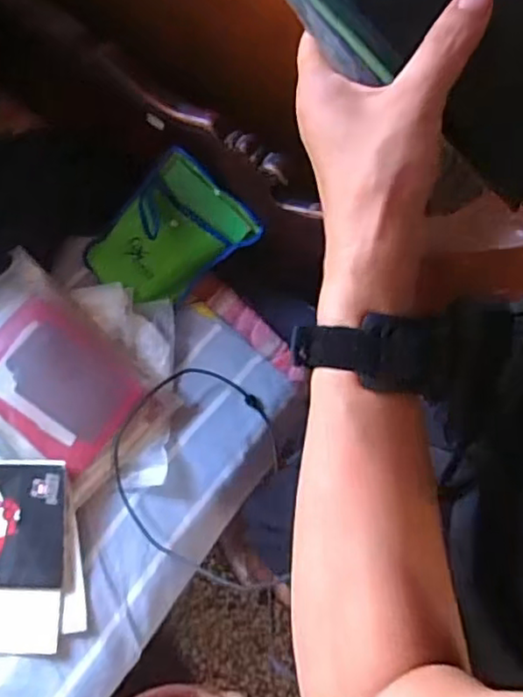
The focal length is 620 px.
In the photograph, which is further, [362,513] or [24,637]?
[24,637]

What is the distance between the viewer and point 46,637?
78.2 cm

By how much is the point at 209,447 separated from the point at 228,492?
62 mm

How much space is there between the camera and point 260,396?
2.971 ft

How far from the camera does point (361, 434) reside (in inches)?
11.95

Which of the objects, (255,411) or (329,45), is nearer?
(329,45)

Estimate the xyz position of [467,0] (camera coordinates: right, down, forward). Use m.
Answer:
(0.096, -0.162, 0.279)

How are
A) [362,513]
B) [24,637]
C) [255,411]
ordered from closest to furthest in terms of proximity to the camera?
[362,513]
[24,637]
[255,411]

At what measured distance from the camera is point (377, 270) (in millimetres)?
300

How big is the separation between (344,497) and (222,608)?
3.702 ft

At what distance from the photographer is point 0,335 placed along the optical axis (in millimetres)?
813

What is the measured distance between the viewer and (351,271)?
0.30 meters

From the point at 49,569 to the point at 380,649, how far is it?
0.61m

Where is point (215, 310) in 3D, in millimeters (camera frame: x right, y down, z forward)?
(-70, -61, 922)

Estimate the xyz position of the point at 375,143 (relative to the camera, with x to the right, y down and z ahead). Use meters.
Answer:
(0.054, -0.099, 0.293)

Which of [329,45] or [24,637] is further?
[24,637]

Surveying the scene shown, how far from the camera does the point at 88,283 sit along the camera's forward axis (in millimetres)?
891

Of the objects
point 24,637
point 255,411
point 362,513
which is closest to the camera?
point 362,513

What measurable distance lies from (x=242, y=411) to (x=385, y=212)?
620 mm

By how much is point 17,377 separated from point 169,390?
0.676ft

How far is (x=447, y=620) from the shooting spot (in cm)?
29.7

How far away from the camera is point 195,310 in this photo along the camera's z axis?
0.92 m

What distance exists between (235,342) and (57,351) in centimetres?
25.2
